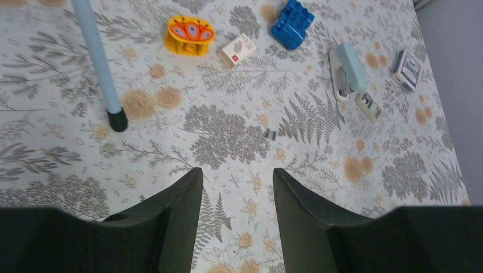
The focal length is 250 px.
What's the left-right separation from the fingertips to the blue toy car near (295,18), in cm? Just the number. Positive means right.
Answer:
9.0
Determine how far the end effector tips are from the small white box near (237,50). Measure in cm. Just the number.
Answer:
26.4
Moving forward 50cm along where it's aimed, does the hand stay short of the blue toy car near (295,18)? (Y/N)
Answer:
N
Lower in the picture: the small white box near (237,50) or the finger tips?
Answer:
the finger tips
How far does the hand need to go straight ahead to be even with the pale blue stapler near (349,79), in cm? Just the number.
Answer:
27.6
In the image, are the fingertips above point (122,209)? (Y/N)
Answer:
Y
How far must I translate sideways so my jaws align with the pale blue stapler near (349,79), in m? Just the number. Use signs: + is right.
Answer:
0.190
